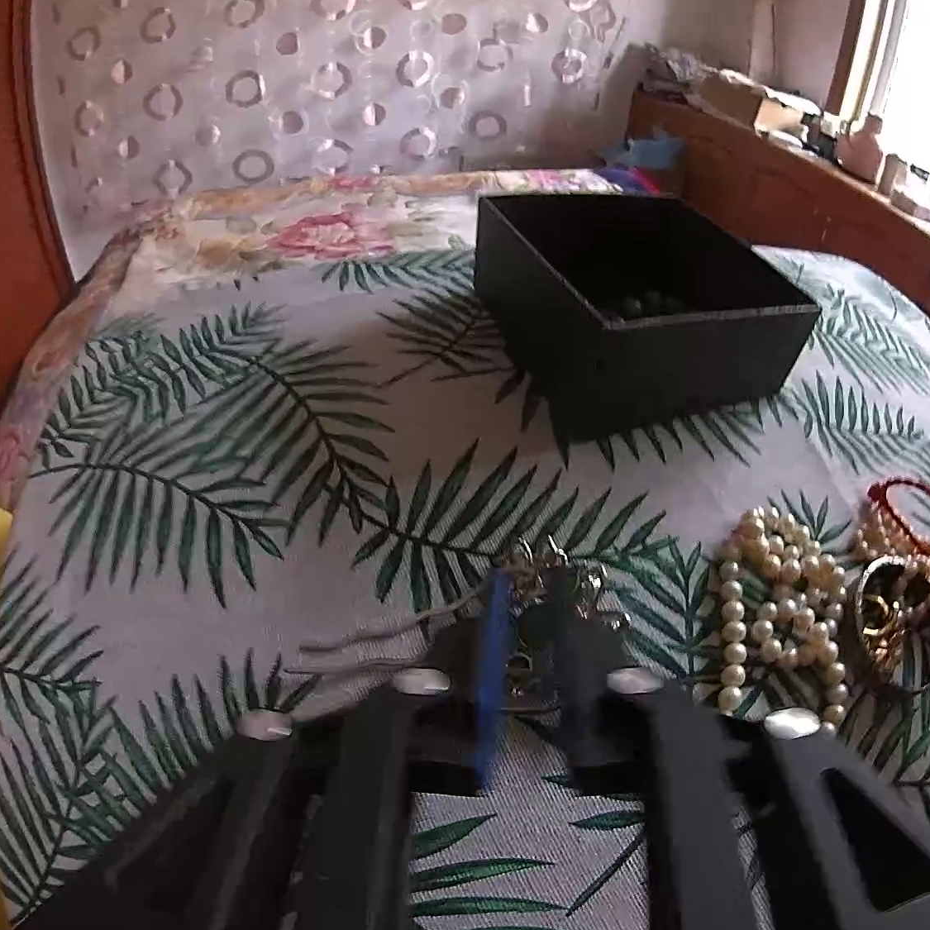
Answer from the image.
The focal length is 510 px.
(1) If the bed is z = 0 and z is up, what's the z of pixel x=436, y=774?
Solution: 61mm
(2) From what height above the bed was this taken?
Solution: 146mm
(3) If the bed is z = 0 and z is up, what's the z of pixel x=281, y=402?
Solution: 0mm
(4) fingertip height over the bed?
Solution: 26mm
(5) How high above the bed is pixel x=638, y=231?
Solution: 37mm
